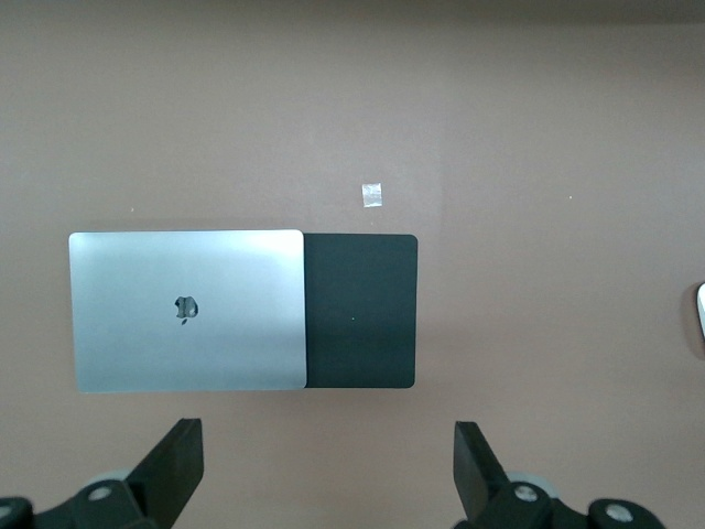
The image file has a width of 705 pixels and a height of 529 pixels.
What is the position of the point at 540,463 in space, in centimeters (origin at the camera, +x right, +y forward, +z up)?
(25.7, 59.0, -27.0)

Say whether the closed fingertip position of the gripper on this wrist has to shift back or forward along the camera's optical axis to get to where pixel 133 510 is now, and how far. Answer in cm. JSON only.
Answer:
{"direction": "back", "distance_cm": 6.4}

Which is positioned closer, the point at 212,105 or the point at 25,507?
the point at 25,507

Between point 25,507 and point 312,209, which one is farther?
point 312,209

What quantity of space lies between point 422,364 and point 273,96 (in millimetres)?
404

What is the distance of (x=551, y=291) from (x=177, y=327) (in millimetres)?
499

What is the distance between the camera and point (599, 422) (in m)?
0.587

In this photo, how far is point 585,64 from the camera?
55.4 centimetres

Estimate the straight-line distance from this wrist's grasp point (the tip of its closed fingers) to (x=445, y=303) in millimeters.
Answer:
429

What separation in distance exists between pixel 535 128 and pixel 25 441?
804 millimetres

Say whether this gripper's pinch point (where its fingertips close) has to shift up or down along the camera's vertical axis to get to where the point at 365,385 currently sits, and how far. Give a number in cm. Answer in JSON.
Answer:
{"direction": "down", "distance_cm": 9.4}

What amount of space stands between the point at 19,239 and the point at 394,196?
499 mm

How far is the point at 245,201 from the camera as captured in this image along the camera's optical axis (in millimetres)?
560

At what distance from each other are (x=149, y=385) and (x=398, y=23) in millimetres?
575

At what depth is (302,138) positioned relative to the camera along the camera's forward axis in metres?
0.555

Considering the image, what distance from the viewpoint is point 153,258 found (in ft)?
1.805

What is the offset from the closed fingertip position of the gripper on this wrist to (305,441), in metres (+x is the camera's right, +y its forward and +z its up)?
(-0.058, 0.418, -0.173)

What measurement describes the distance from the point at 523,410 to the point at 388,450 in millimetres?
194

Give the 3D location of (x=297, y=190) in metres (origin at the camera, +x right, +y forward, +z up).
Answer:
(-0.076, 0.560, 0.104)

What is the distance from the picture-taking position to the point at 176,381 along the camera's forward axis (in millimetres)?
563

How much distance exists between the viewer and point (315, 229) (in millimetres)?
564

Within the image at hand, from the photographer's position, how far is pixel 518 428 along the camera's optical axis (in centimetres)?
58.6

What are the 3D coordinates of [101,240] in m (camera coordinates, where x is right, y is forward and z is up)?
(-0.330, 0.550, 0.037)

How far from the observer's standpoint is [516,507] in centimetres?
9.8
